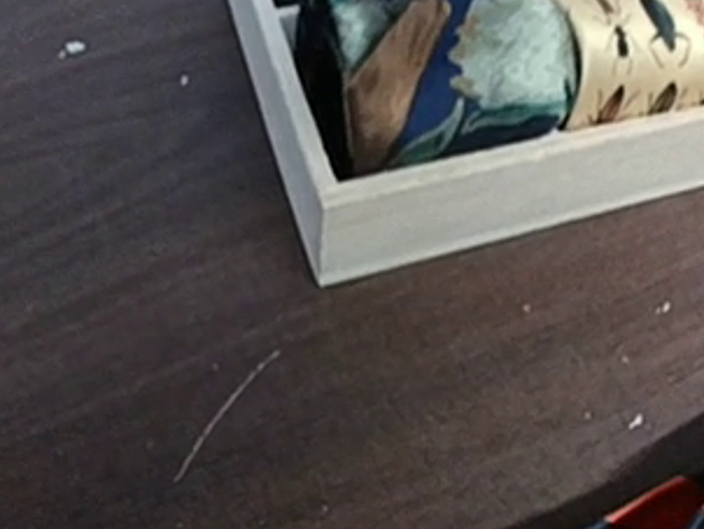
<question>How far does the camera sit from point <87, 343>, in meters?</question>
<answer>0.259 m or so.</answer>
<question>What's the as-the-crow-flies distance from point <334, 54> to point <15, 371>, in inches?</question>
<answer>roughly 5.9 in</answer>
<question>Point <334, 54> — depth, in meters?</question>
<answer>Estimated at 0.236 m.</answer>
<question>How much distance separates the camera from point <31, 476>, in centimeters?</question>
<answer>23.7 cm or so.</answer>
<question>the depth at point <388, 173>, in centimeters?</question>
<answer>About 23.2 cm from the camera.</answer>
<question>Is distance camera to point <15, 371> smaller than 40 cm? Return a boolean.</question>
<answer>true</answer>
